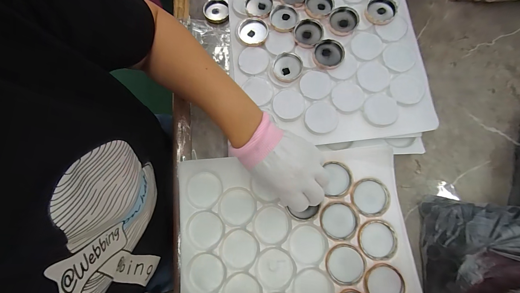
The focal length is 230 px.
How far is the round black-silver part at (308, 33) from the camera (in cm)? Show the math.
Endpoints: (293, 33), (323, 33)
True span ≈ 5.1 cm
Apparent span = 323 - 293 = 30 px
Depth = focal length × true span / apparent span = 230 × 5.1 / 30 = 39.1 cm
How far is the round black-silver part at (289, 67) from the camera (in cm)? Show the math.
Endpoints: (272, 66), (302, 66)
True span ≈ 5.0 cm
Apparent span = 302 - 272 = 30 px
Depth = focal length × true span / apparent span = 230 × 5.0 / 30 = 38.3 cm
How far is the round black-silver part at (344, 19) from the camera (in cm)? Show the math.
Endpoints: (328, 21), (359, 21)
True span ≈ 5.1 cm
Apparent span = 359 - 328 = 31 px
Depth = focal length × true span / apparent span = 230 × 5.1 / 31 = 37.8 cm
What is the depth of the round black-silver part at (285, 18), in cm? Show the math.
Endpoints: (269, 18), (299, 18)
True span ≈ 5.1 cm
Apparent span = 299 - 269 = 30 px
Depth = focal length × true span / apparent span = 230 × 5.1 / 30 = 39.1 cm
